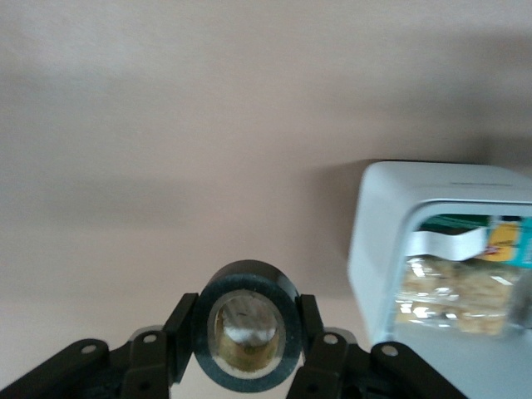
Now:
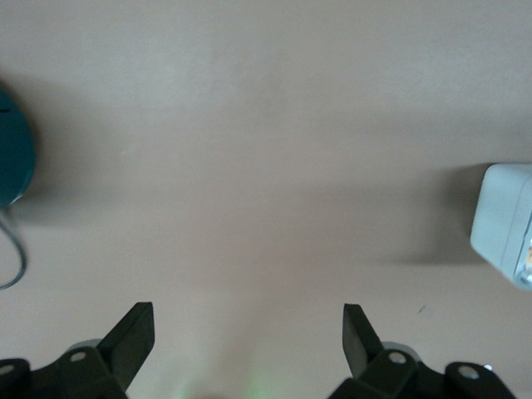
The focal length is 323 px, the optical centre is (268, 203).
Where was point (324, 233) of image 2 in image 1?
[144, 257]
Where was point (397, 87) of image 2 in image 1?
[217, 34]
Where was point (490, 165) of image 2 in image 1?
[370, 163]
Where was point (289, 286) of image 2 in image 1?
[111, 324]
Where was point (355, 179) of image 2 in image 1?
[174, 181]
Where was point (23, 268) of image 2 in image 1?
out of view
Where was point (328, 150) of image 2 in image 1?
[125, 137]
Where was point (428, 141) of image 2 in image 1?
[277, 125]
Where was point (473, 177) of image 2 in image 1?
[349, 180]
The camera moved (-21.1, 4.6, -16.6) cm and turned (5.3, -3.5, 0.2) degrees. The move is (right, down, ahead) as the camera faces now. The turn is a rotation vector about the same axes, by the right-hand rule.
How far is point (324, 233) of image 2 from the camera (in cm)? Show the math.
In image 1: (144, 257)
Lens distortion: small
With the camera's turn undone = (144, 257) rotated by (-5.3, 3.5, -0.2) degrees = (164, 287)
Shift in x = 164 − 324 = -160 px
Pixels from centre = 164 − 268 = -104 px
Depth = (focal length × move right − pixels from centre × move ahead) / shift = (323 × (-21.1) − (-104) × (-16.6)) / (-160) = (-6815.3 − 1726.4) / (-160) = -8541.7 / (-160) = 53.4 cm
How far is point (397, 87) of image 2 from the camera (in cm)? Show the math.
In image 1: (217, 34)
Lens distortion: small
With the camera's turn undone = (217, 34) rotated by (-5.3, 3.5, -0.2) degrees = (238, 72)
Shift in x = 238 − 397 = -159 px
Pixels from centre = 238 − 268 = -30 px
Depth = (focal length × move right − pixels from centre × move ahead) / shift = (323 × (-21.1) − (-30) × (-16.6)) / (-159) = (-6815.3 − 498) / (-159) = -7313.3 / (-159) = 46.0 cm
